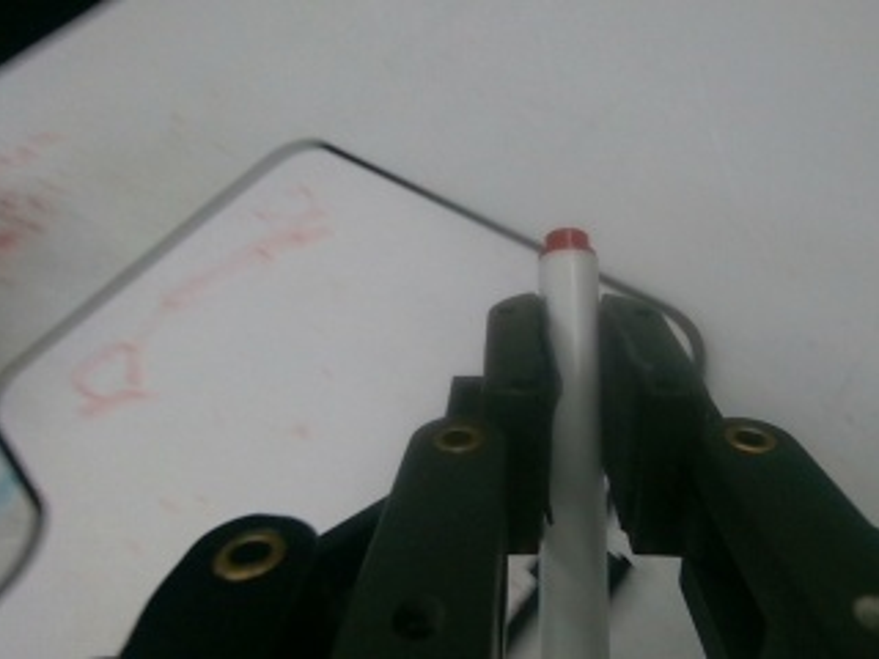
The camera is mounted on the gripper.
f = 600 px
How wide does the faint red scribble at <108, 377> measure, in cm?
2.4 cm

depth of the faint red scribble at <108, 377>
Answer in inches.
8.0 in

